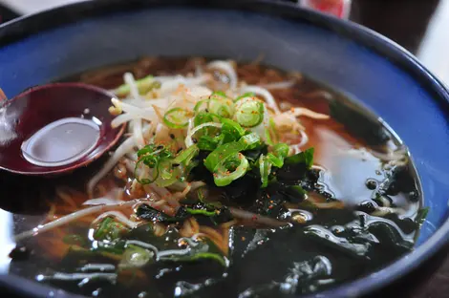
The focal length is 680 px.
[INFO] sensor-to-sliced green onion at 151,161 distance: 28.3 cm
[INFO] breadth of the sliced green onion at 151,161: 1.0 cm
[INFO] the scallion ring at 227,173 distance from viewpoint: 27.9 cm
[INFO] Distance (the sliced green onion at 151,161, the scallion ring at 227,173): 3.2 cm
